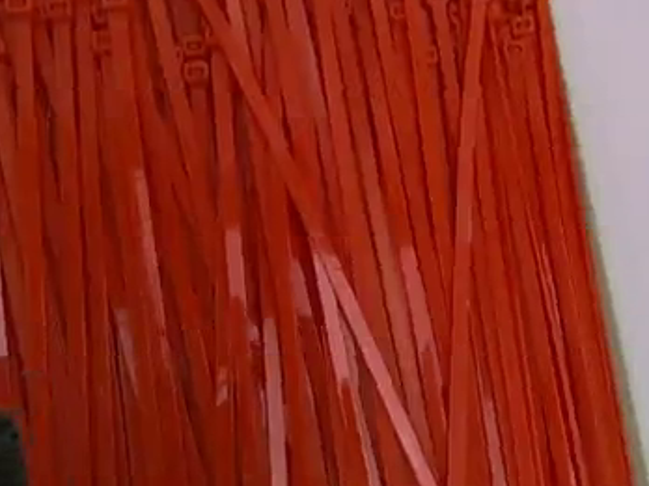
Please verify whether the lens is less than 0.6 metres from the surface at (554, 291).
yes
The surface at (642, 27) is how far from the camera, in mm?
316 millimetres
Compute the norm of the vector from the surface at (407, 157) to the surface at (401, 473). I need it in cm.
11.2 centimetres
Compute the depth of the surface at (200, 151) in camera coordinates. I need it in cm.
26.4 centimetres
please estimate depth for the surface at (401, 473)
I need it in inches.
10.0 inches
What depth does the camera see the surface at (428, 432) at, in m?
0.256 metres
